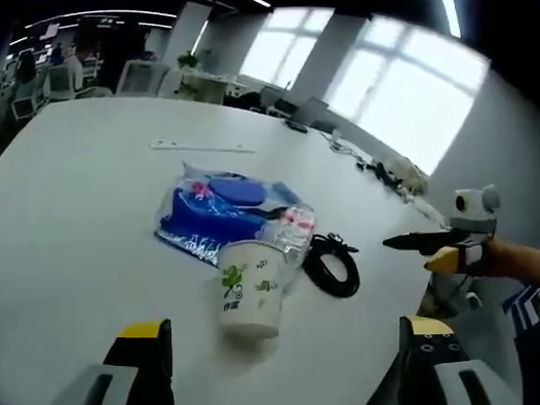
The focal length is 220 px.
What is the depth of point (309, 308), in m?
0.262
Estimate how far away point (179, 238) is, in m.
0.251
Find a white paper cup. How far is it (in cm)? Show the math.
Pixel: (252, 264)
Endpoints: (221, 289), (281, 289)
Size in pixels = 281 − 221 = 60 px
Actual size ≈ 5.5 cm
Distance = focal length × actual size / size in pixels = 220 × 5.5 / 60 = 20.2 cm
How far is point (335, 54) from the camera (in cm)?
222.9
